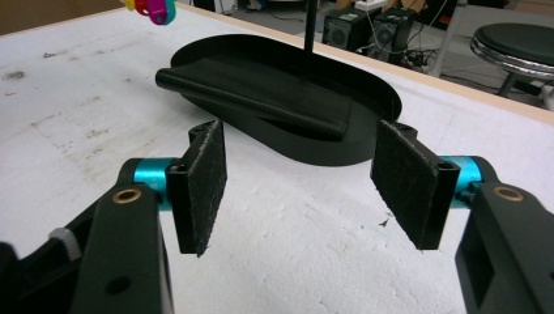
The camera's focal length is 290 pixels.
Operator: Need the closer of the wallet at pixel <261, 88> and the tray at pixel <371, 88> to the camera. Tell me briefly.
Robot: That's the wallet.
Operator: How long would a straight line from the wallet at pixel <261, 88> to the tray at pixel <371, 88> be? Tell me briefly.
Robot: 136 millimeters
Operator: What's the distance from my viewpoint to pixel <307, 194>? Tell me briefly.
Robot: The camera is 237 millimeters from pixel <307, 194>.
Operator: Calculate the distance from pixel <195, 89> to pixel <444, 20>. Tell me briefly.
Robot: That's roughly 2689 millimeters.
